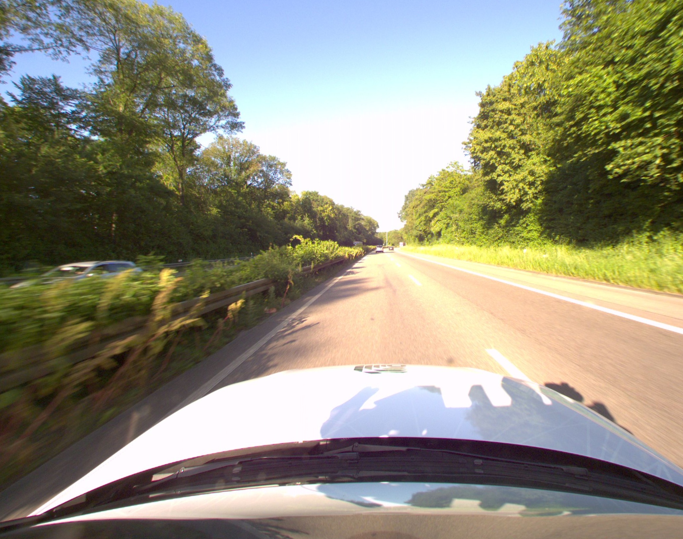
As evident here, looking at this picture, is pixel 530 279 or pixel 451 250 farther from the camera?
pixel 451 250

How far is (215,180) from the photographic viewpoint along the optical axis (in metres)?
51.1

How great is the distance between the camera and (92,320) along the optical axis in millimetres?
3193

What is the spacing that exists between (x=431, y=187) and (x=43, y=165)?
54.0 meters

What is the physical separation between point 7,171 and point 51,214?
2914mm

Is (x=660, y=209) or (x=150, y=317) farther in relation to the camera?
(x=660, y=209)

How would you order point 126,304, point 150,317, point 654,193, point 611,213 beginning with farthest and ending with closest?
1. point 611,213
2. point 654,193
3. point 150,317
4. point 126,304

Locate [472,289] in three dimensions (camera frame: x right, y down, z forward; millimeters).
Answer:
(4477, 678, 10438)

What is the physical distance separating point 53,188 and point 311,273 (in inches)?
700

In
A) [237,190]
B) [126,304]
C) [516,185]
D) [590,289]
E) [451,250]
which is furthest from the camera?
[237,190]

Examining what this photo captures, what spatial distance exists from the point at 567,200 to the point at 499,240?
428 inches

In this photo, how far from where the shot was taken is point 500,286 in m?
11.0

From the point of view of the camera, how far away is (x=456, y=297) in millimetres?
8930

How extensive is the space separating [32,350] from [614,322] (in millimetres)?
8153

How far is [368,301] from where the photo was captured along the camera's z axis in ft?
28.8

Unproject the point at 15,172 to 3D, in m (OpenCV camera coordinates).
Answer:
(-16.01, -4.87, 17.37)

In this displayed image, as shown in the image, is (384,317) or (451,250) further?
(451,250)

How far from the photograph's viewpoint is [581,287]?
10066 mm

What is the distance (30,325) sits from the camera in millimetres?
3007

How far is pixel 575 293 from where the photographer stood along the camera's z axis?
892 cm

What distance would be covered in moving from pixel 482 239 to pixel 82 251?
1376 inches

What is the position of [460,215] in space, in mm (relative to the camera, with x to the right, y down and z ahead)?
(17290, -7582, 43640)

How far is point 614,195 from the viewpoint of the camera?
1514 centimetres
